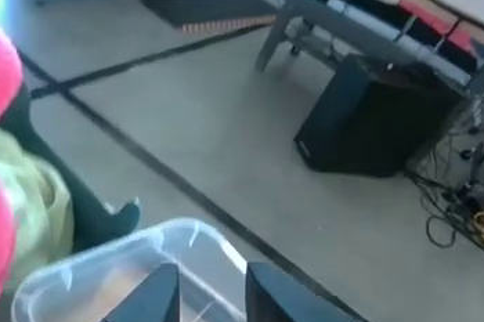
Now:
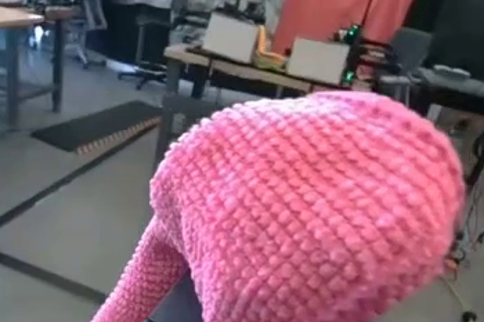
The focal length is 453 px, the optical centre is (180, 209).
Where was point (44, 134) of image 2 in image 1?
[153, 3]
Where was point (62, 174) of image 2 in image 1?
[161, 48]
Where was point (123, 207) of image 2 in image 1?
[213, 98]
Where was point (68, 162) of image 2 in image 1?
[170, 37]
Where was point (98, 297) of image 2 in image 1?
[165, 174]
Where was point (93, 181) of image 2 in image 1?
[190, 63]
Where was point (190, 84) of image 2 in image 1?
out of view
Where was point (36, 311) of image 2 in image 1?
[109, 169]
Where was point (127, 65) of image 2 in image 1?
out of view
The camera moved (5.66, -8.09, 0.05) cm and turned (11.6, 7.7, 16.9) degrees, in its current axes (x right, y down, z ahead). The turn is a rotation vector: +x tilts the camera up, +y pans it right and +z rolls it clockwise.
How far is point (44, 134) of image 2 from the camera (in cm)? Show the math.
Match in image 1: (153, 3)
Lens distortion: small
Corrected for the turn = (153, 3) rotated by (-11.6, -7.7, -16.9) degrees = (52, 125)
Disparity in y = 125 − 134 = -9 px, too small to triangulate
Depth by eye ≈ 341.4 cm
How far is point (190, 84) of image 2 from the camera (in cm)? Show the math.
Match in image 1: out of view, so can't triangulate
Depth by eye ≈ 319.8 cm
